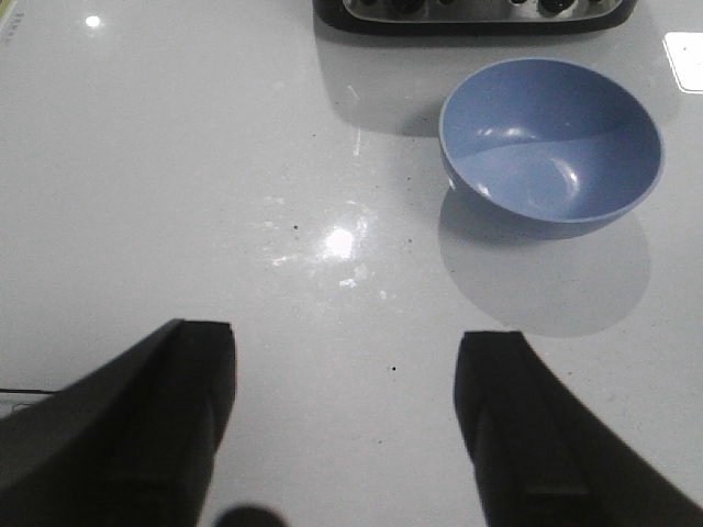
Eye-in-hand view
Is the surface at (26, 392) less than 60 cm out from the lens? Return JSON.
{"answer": true}
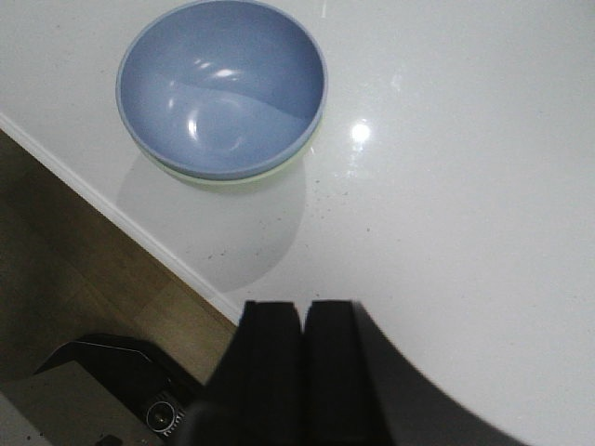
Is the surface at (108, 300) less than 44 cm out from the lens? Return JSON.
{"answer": false}
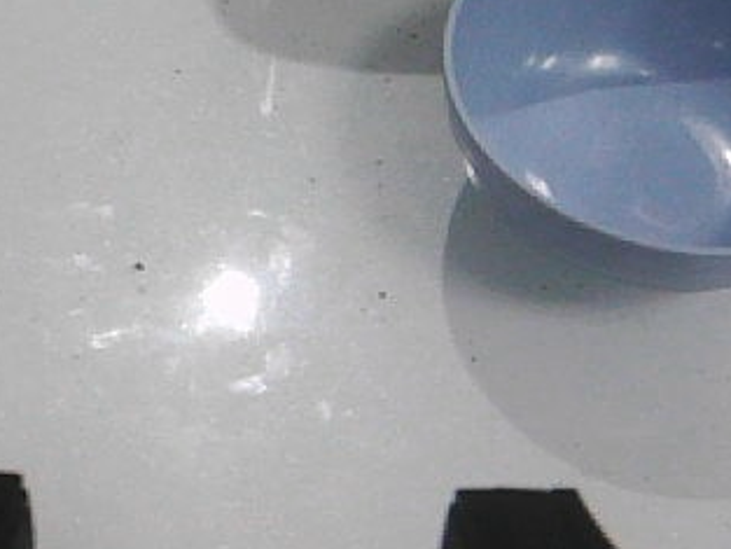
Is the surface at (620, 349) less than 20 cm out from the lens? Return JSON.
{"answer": false}
